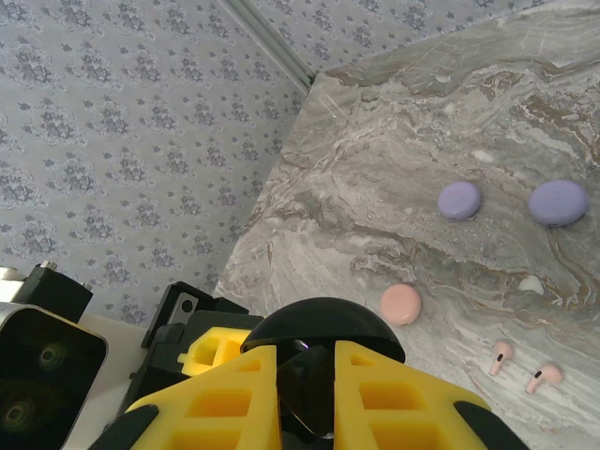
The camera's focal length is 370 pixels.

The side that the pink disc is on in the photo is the right.
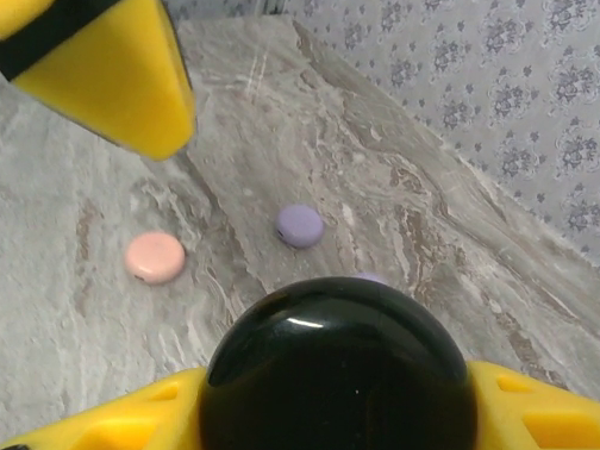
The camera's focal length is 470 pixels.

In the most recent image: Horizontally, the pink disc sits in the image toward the left.
